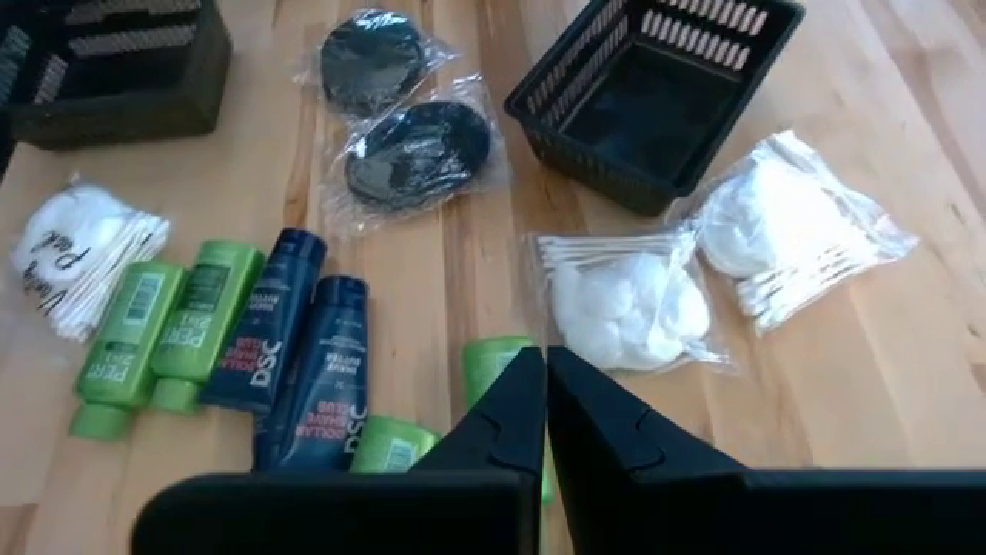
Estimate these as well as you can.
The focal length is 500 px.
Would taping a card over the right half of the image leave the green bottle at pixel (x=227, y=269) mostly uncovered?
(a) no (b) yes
b
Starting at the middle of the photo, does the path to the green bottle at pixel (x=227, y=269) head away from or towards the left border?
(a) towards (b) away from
a
